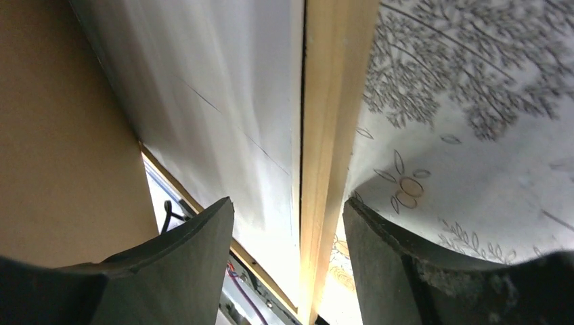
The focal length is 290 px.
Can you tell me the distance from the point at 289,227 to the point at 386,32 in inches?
6.32

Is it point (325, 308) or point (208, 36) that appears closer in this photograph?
point (208, 36)

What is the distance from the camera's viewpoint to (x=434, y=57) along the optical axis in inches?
3.22

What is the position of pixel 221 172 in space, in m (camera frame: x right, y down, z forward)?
(-0.063, 0.007, 0.273)

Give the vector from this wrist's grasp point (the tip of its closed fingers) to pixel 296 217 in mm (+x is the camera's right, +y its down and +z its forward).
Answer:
(6, 17, 49)

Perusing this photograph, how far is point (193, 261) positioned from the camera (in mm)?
88

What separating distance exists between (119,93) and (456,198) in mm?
439

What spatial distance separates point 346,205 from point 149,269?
96 mm

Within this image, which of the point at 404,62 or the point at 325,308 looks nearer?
the point at 404,62

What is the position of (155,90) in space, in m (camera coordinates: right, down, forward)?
(-0.131, -0.073, 0.283)

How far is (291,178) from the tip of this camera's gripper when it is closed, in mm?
28

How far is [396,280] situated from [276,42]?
0.100 meters

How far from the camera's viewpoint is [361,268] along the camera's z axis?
0.111 m

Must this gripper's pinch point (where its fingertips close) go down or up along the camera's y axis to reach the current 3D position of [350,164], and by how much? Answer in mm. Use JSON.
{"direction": "up", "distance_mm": 19}

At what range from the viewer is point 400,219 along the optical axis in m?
0.129

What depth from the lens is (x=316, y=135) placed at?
11.7 centimetres

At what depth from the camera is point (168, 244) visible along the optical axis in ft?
0.277

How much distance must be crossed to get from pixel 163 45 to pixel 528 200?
23.0 centimetres

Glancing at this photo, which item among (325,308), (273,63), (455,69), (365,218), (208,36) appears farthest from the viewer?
(325,308)

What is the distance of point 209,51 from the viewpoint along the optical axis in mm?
169

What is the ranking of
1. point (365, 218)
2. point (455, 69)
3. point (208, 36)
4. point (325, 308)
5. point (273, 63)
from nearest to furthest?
point (455, 69), point (365, 218), point (273, 63), point (208, 36), point (325, 308)

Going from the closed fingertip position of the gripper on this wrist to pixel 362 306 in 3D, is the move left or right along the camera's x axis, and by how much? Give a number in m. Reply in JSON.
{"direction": "right", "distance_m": 0.029}

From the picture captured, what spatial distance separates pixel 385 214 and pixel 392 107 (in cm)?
5.6

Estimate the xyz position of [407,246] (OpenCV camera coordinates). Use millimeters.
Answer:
(33, 22, 81)

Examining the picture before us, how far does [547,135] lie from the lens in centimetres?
7.2

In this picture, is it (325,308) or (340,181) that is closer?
(340,181)

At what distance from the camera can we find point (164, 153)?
0.408 m
